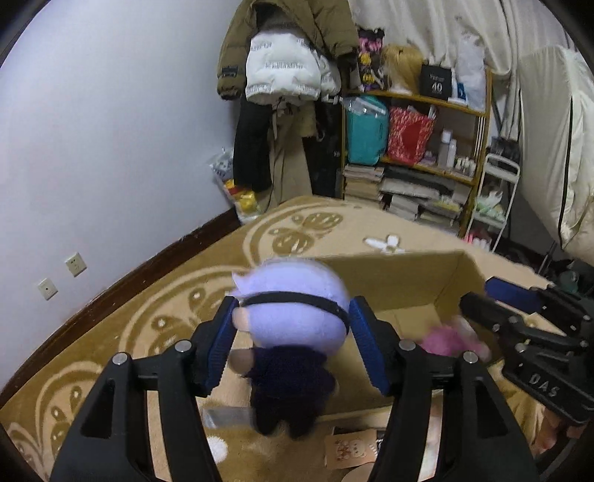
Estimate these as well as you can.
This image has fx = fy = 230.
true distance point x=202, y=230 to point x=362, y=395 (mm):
1182
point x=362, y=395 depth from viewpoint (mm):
201
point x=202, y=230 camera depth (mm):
1203
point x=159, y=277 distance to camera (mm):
1040
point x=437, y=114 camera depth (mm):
760
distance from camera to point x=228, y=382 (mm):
224
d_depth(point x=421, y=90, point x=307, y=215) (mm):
182
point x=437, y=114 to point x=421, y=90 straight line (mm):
131
